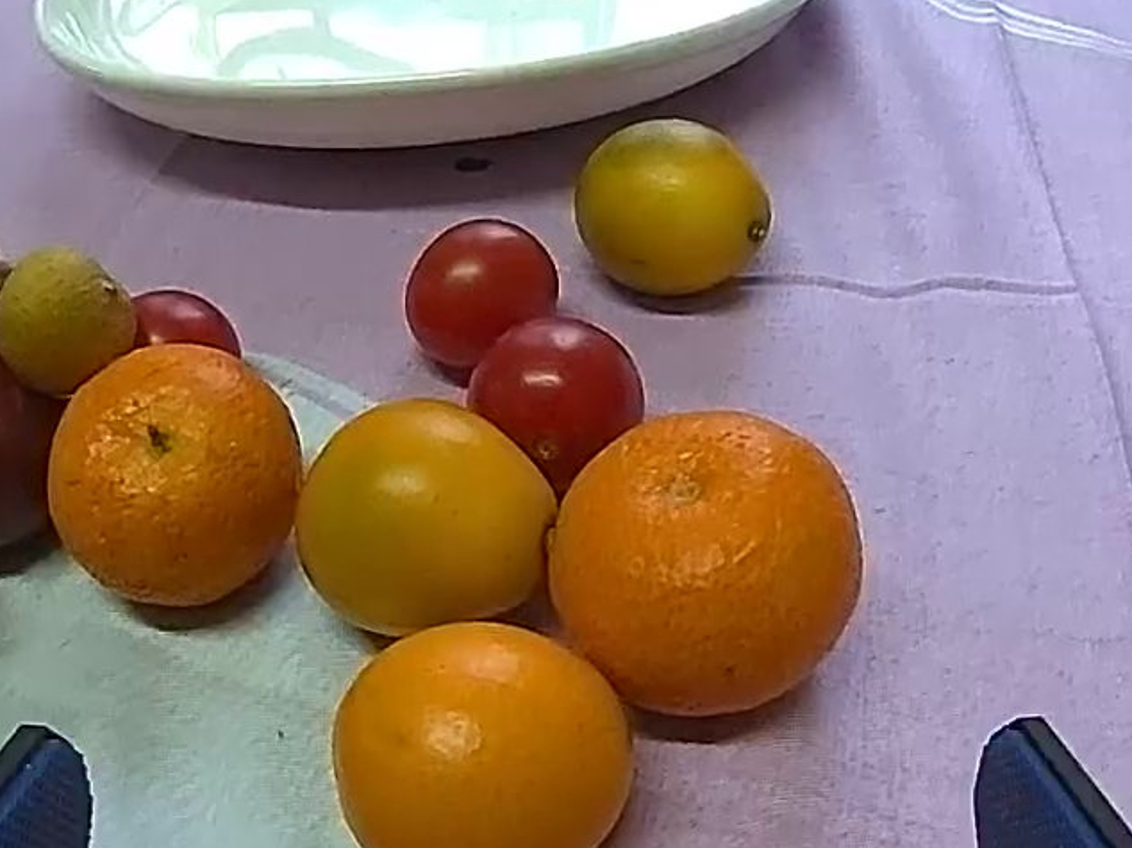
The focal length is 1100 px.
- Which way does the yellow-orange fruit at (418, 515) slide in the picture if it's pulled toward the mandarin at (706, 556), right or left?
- Right
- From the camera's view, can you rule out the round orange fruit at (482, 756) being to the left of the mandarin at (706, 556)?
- No
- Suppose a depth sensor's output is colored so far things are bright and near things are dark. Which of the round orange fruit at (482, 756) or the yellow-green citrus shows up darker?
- The round orange fruit
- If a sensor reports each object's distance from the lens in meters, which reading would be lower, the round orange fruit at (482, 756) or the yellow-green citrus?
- The round orange fruit
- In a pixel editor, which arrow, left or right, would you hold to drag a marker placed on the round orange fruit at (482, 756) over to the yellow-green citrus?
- Right
